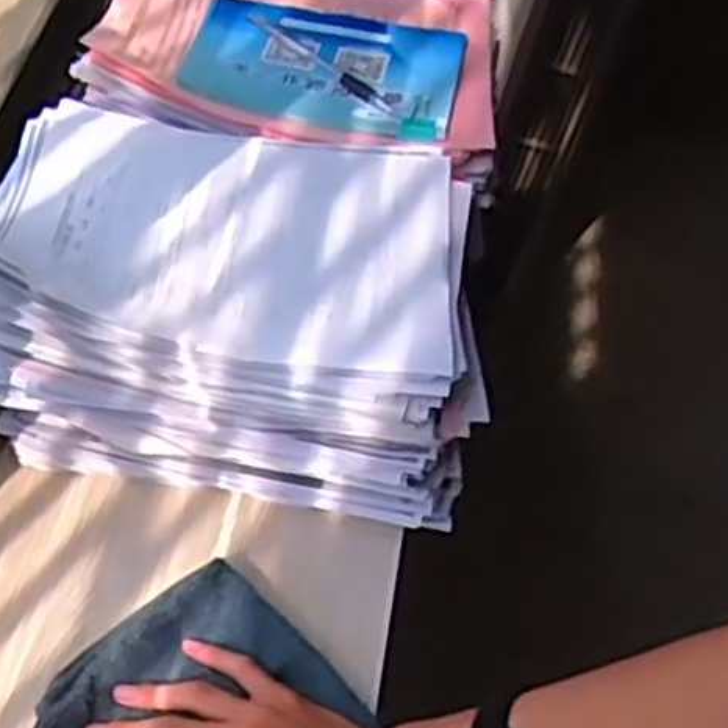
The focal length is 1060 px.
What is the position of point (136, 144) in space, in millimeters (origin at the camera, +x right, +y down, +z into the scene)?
(-174, -167, 797)

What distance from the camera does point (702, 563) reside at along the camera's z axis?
6.748 feet

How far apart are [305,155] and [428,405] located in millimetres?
244

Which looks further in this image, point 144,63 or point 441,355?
point 144,63

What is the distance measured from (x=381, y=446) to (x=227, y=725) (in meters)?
0.209

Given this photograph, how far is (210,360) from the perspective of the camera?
0.663 m

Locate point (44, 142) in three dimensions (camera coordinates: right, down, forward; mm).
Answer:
(-242, -167, 782)

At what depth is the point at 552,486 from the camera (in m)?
2.092

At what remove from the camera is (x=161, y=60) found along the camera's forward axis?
853mm

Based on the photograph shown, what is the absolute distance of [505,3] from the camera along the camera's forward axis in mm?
1620

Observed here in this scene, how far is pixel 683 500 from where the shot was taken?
2117 millimetres

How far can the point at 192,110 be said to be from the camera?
0.820m

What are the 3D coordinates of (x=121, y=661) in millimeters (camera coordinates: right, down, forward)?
(-151, 185, 632)

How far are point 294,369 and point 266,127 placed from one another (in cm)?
24.4

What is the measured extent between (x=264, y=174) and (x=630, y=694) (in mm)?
452

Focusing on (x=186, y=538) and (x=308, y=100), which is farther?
(x=308, y=100)

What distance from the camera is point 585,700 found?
513mm

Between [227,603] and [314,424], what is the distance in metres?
0.129

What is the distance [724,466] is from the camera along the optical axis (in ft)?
7.069

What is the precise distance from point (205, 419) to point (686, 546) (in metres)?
1.578

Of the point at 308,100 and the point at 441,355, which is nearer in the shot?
the point at 441,355
